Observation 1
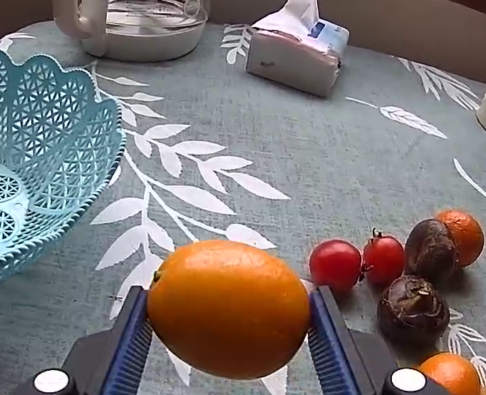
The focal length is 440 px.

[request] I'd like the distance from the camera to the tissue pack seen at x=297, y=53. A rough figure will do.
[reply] 43 cm.
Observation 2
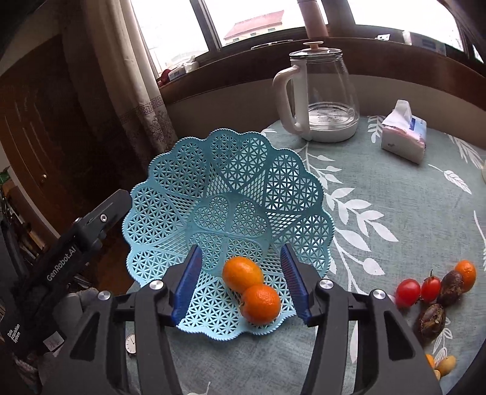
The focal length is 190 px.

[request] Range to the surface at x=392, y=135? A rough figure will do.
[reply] 24 cm.
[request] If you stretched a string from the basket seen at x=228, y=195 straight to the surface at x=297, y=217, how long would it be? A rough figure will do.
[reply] 9 cm.
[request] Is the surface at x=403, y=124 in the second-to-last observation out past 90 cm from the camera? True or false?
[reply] False.
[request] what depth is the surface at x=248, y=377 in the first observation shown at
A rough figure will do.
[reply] 11 cm.
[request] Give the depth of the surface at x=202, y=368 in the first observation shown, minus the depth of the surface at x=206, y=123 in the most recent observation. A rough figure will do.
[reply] -69 cm.
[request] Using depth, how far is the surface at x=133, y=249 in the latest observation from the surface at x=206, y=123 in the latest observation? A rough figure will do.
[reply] 75 cm.
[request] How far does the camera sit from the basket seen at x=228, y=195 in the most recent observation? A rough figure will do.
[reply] 24 cm.
